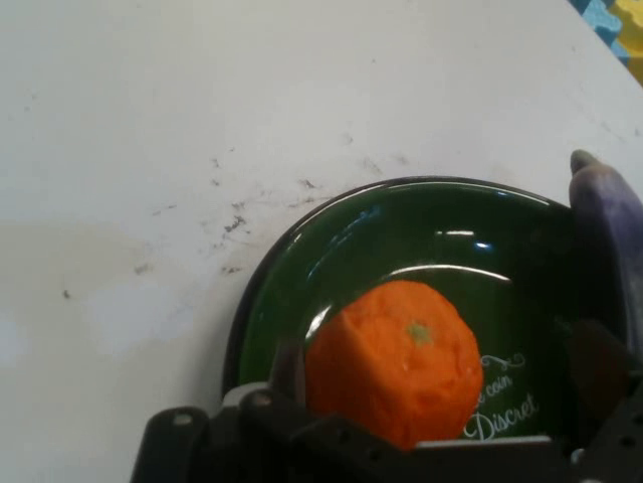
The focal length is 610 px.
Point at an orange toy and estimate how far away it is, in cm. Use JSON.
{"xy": [398, 362], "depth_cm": 19.9}
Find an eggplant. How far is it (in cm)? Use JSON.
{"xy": [603, 236], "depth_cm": 26.5}
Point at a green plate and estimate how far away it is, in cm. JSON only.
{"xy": [301, 292], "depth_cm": 25.1}
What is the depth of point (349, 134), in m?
0.35
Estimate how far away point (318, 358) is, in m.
0.22
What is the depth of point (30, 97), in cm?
30.7
